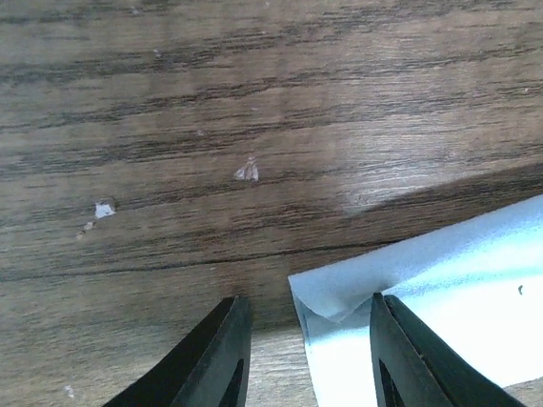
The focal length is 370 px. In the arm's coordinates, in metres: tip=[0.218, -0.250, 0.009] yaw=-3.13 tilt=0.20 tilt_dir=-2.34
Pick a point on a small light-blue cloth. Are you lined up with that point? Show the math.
Small light-blue cloth: at (509, 282)
Where the gripper would land: (310, 316)
Error right in the image ≈ 0.056 m
Error up in the image ≈ 0.003 m
Image right, in the arm's axes = (cos(yaw), sin(yaw)) = (cos(-3.13), sin(-3.13)) = (-1.000, -0.012)
Image up, in the arm's axes = (-sin(yaw), cos(yaw)) = (0.012, -1.000)
Move = error right × image right + error up × image up = 0.056 × (-1.000, -0.012) + 0.003 × (0.012, -1.000) = (-0.056, -0.004) m
Goal = tip + move = (0.218, -0.250) + (-0.056, -0.004) = (0.162, -0.254) m
Length of the move = √((-0.056)² + (-0.004)²) = 0.056 m
Lined up (within 0.02 m)? 0.056 ≥ 0.02, so no
